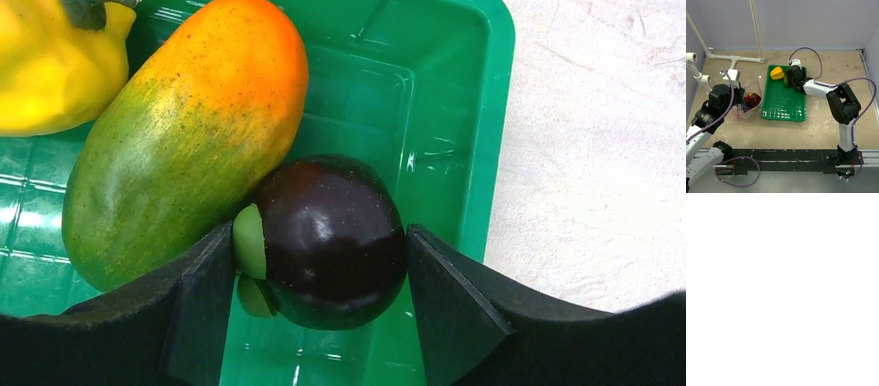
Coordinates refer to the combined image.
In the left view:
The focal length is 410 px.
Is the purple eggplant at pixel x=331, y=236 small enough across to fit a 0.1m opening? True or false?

True.

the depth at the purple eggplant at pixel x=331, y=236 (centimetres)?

That's 12.7cm.

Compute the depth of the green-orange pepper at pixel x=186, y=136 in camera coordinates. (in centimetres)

That's 12.7cm.

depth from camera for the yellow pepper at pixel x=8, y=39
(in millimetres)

Its depth is about 110mm.

